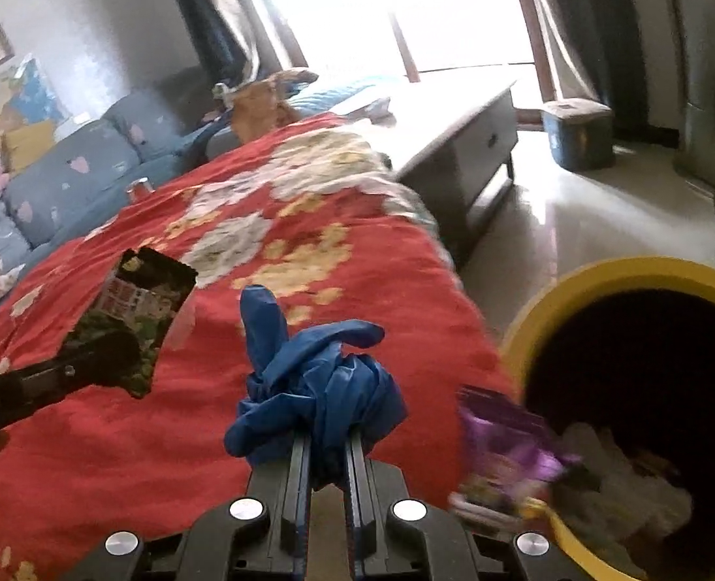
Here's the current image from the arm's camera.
Question: What's the as-the-crow-flies distance from the purple wrapper @ column 510, row 446 to the cloth @ column 172, row 426, in centimeters?
Answer: 18 cm

Question: What's the as-the-crow-flies distance from the spot at pixel column 29, row 84 to the crumpled blue glove @ column 316, row 386, in centimeters?
Answer: 331 cm

Question: What's the as-the-crow-flies distance from the spot at pixel column 414, row 153 to the blue sofa @ column 68, row 183, in centimeters?
Answer: 233 cm

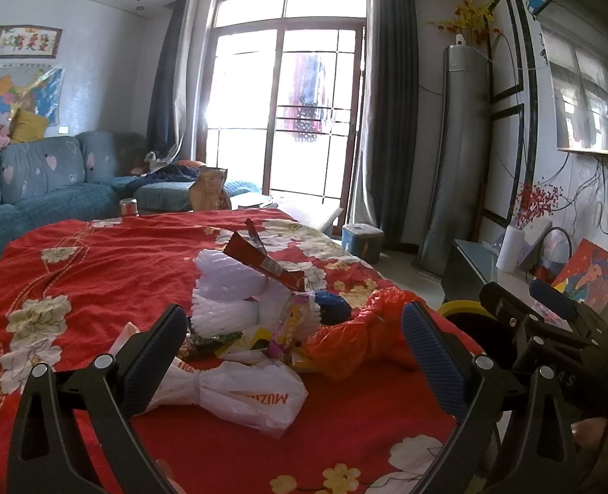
Question: What's the as-the-crow-flies distance from the crumpled orange-red plastic bag @ column 360, row 339 to the red flowered cloth @ column 90, row 271, in centimeters?
Answer: 44 cm

Question: What's the as-the-crow-flies distance from the knotted white plastic bag @ column 244, row 396 to the red snack wrapper @ column 265, row 264, in centimeters?
Answer: 12 cm

Question: What's the as-the-crow-flies distance from the blue wad @ column 333, row 306 to the spot at pixel column 294, row 127, in centimeters?
Answer: 243 cm

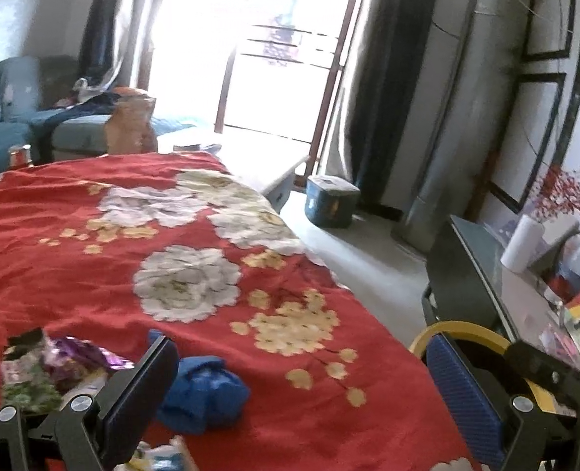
Question: What's the as-the-crow-flies distance from the red floral cloth @ column 51, row 264 to the crumpled blue wad @ column 205, row 398, in centimeters?
Answer: 23 cm

Question: What's the as-the-crow-flies distance from the spot at pixel column 179, row 236 to the spot at pixel column 266, row 438, in centimeters?
Answer: 25 cm

Question: What's the as-the-crow-flies distance from the spot at pixel column 350, row 430 to the spot at pixel column 244, row 264, in centimeters?
Answer: 20 cm

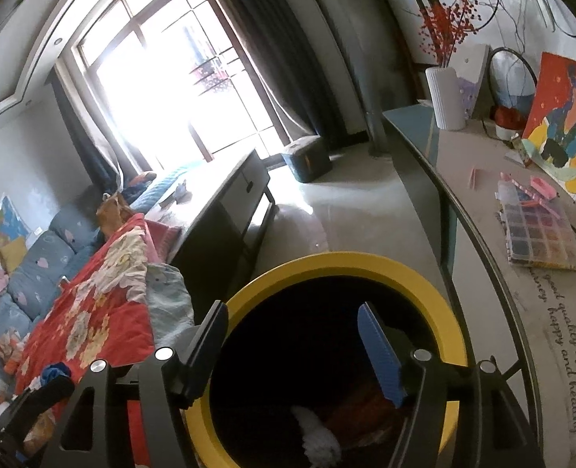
Question: What's the as-the-crow-flies distance from the desk @ column 473, row 191 to the spot at pixel column 341, row 231, in centimeters?
Answer: 78 cm

Question: What's the as-the-crow-flies distance from the bin @ column 335, row 264 to the white crumpled tissue @ column 319, row 440, in centimeters?
Answer: 23 cm

Question: What's the as-the-crow-flies distance from the spot at pixel column 181, row 123 to the spot at pixel column 156, row 301, in centimeters?
Answer: 235 cm

